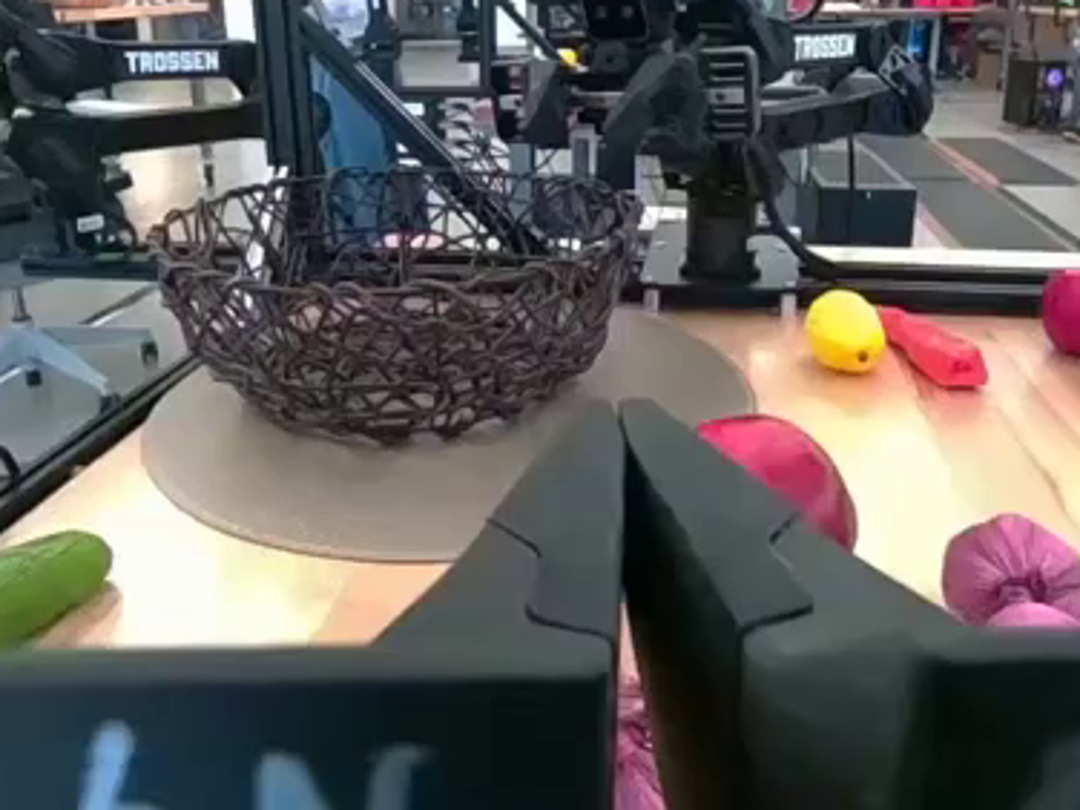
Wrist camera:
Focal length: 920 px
Operator: Keeping the camera still, which direction would the yellow lemon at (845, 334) have to move to be centred left-to-right in the image? Answer left or right.
Robot: Left.
Operator: is the yellow lemon more than 3cm across
Robot: Yes.
